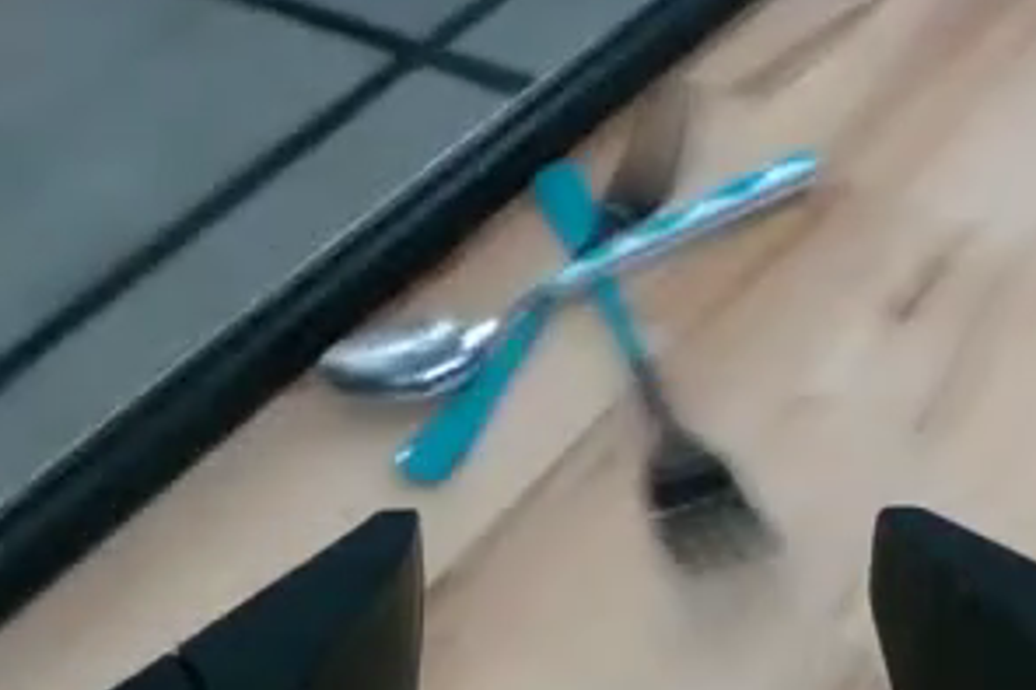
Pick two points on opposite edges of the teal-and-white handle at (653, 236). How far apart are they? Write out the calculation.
Real span: about 9.9 cm
Opposite edges: (552, 281), (818, 164)
Span in pixels = sqrt((818 - 552)^2 + (281 - 164)^2) = 291 px
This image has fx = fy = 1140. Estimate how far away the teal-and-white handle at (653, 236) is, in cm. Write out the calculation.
Distance = focal length * real span / span in pixels = 1140 * 9.9 / 291 = 38.8 cm
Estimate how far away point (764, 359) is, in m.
0.343
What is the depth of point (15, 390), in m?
1.777
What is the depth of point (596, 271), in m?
0.377
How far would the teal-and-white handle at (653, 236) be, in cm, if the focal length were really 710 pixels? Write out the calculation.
Distance = focal length * real span / span in pixels = 710 * 9.9 / 291 = 24.2 cm
